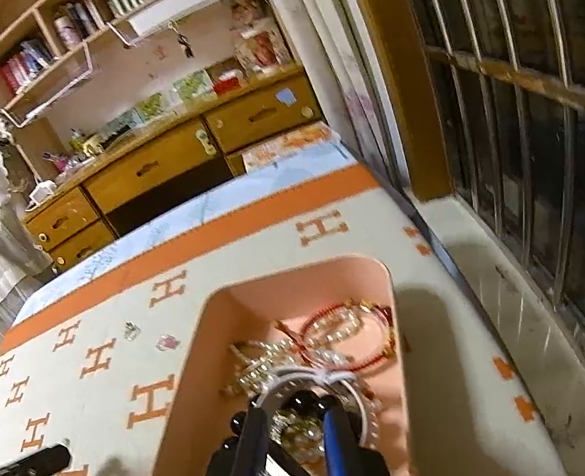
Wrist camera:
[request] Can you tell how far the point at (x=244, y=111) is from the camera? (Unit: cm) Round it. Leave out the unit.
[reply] 111
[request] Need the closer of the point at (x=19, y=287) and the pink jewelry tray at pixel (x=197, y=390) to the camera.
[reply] pink jewelry tray at pixel (x=197, y=390)
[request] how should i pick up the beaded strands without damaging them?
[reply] lift them slowly and gently so they don't snag on each other or snap.
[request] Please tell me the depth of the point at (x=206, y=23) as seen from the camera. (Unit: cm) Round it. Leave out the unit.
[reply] 138
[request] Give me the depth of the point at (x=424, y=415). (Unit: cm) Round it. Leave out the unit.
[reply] 17
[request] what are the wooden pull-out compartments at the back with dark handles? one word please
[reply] drawers
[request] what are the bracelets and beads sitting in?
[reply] a pink open container
